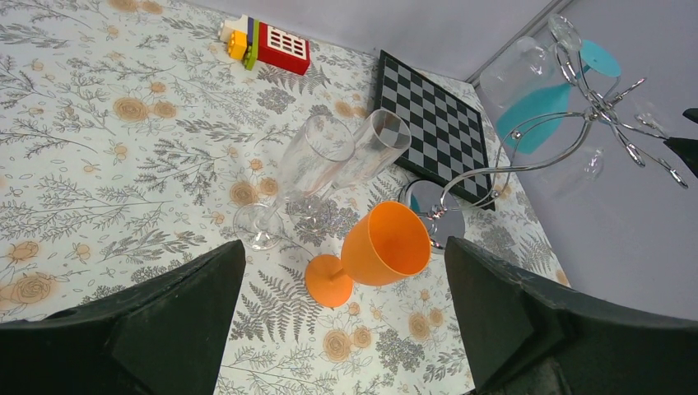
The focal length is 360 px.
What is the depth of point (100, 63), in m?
0.47
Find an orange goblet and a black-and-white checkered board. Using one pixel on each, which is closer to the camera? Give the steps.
Orange goblet: at (369, 263), depth ≈ 36.0 cm
Black-and-white checkered board: at (447, 152), depth ≈ 75.1 cm
Depths: 36.0 < 75.1
Closer to the camera: orange goblet
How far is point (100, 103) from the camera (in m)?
0.44
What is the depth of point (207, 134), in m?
0.50
